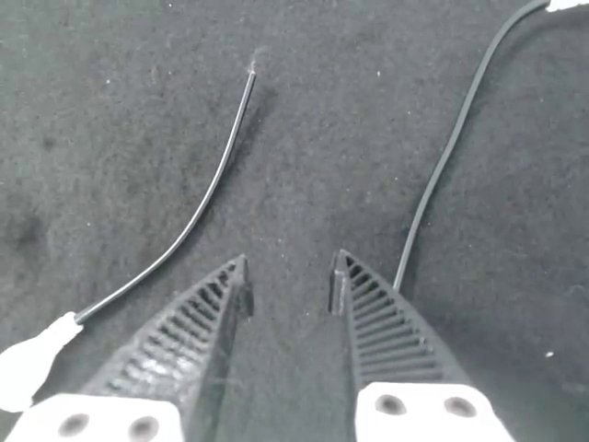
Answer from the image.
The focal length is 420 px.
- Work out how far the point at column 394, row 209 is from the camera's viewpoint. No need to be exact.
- Looks like 158 millimeters.
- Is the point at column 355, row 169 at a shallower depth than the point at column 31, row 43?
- Yes
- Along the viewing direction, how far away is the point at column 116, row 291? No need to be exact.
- The point at column 116, row 291 sits about 173 millimeters away.
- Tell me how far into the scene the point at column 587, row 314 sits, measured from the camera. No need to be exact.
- Depth: 138 millimeters.
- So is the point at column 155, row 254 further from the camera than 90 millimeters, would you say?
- Yes
